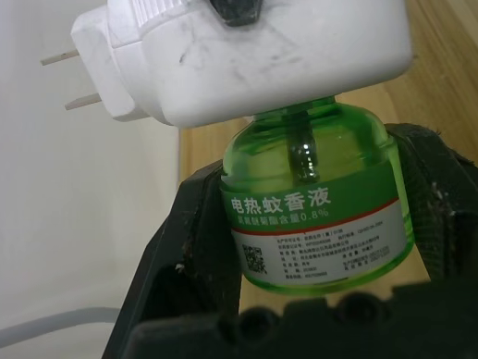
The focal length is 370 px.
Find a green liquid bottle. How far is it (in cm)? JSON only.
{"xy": [314, 194], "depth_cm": 7.1}
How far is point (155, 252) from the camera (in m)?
0.07
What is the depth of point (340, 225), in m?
0.07
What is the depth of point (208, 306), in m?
0.07
